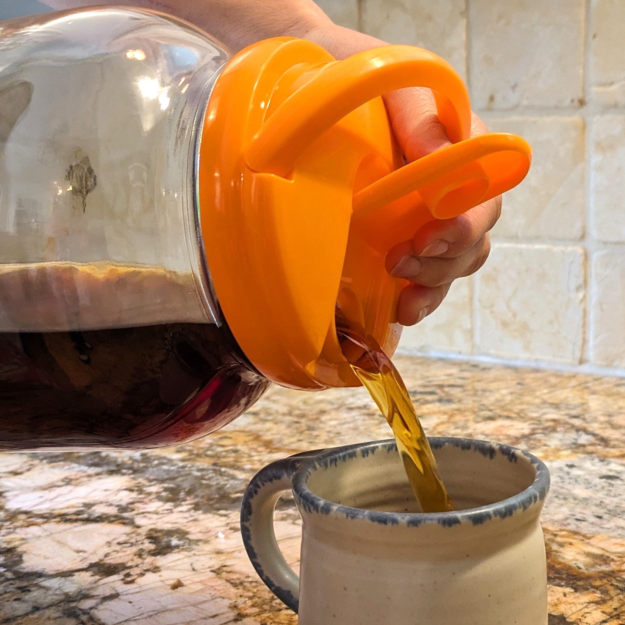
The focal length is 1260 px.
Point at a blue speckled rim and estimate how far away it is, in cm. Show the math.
Position in the image: (422, 517)
Opposite edges: (294, 486), (549, 482)
Size in the image = √((549 − 294)² + (486 − 482)²) = 255 px
Real size ≈ 8.4 cm
Depth = focal length × real size / size in the image = 1260 × 8.4 / 255 = 41.5 cm
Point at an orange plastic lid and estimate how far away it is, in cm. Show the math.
Position in the image: (329, 195)
Opposite edges: (254, 365), (393, 47)
Size in the image = √((393 − 254)² + (365 − 47)²) = 347 px
Real size ≈ 11.9 cm
Depth = focal length × real size / size in the image = 1260 × 11.9 / 347 = 43.2 cm
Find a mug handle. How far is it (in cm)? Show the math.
Position in the image: (264, 527)
Opposite edges: (269, 464), (281, 600)
Size in the image = √((281 − 269)² + (600 − 464)²) = 137 px
Real size ≈ 5.2 cm
Depth = focal length × real size / size in the image = 1260 × 5.2 / 137 = 47.8 cm
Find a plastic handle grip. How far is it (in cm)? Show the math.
Position in the image: (350, 96)
Opposite edges: (245, 150), (453, 70)
Size in the image = √((453 − 245)² + (150 − 70)²) = 223 px
Real size ≈ 7.3 cm
Depth = focal length × real size / size in the image = 1260 × 7.3 / 223 = 41.2 cm
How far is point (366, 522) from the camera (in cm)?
39.9
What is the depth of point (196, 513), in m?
0.63
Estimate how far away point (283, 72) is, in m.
0.44
